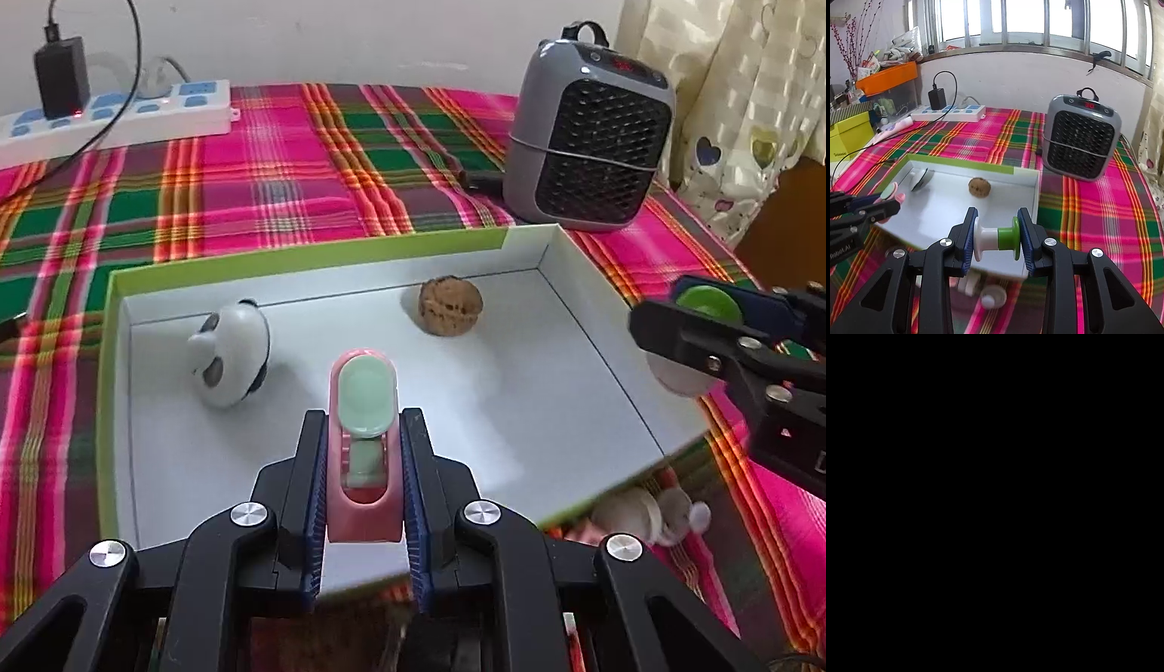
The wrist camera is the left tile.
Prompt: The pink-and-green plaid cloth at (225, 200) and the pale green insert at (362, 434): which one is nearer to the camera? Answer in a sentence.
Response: For the pink-and-green plaid cloth at (225, 200) versus the pale green insert at (362, 434), closer to the camera is the pale green insert.

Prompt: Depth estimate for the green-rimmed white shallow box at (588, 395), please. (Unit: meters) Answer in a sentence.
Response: From the viewpoint of this photo, the green-rimmed white shallow box at (588, 395) is 0.224 m away.

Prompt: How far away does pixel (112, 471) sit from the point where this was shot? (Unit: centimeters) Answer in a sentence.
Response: Seen from the camera, pixel (112, 471) lies at a depth of 12.5 cm.

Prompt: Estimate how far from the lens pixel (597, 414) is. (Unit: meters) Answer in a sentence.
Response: The z-distance from the camera to pixel (597, 414) is 0.218 m.

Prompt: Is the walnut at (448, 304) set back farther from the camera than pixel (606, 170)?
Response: No

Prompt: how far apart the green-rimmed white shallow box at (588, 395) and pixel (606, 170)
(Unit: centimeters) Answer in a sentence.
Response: Pixel (606, 170) lies at a distance from the green-rimmed white shallow box at (588, 395) of about 15.6 cm.

